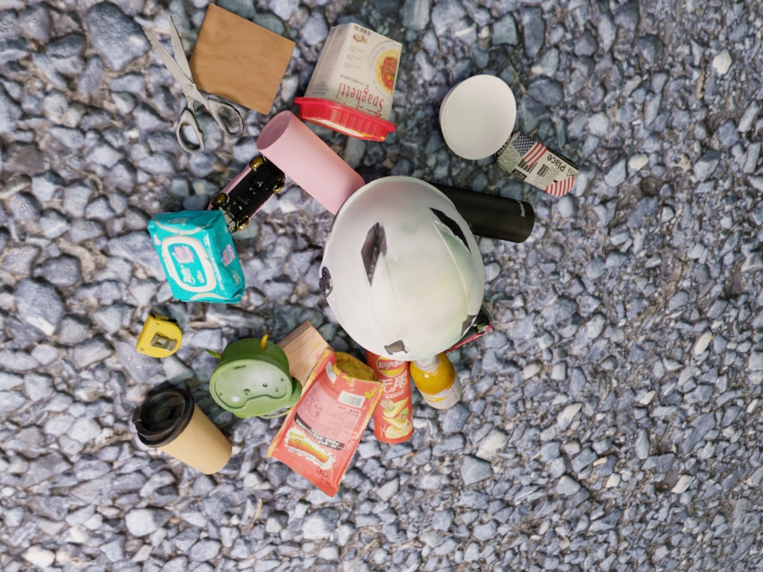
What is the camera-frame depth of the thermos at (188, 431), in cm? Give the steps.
Edges: (135, 409), (231, 454)
Physical size across the view ≈ 15.4 cm
Size in pixels = √((231 − 135)² + (454 − 409)²) = 106 px
Focal length ≈ 730 px
Distance from the camera = focal length × physical size ÷ size in pixels = 730 × 15.4 ÷ 106 = 106.1 cm
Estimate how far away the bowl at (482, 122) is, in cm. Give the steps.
Edges: (478, 74), (477, 159)
Physical size across the view ≈ 12.1 cm
Size in pixels = √((478 − 477)² + (159 − 74)²) = 85 px
Distance from the camera = focal length × physical size ÷ size in pixels = 730 × 12.1 ÷ 85 = 103.9 cm
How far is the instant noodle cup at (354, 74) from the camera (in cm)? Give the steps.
Edges: (372, 30), (336, 131)
Physical size across the view ≈ 13.8 cm
Size in pixels = √((372 − 336)² + (131 − 30)²) = 107 px
Distance from the camera = focal length × physical size ÷ size in pixels = 730 × 13.8 ÷ 107 = 94.1 cm
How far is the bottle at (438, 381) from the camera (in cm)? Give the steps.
Edges: (427, 358), (448, 408)
Physical size across the view ≈ 8.7 cm
Size in pixels = √((448 − 427)² + (408 − 358)²) = 54 px
Distance from the camera = focal length × physical size ÷ size in pixels = 730 × 8.7 ÷ 54 = 117.6 cm
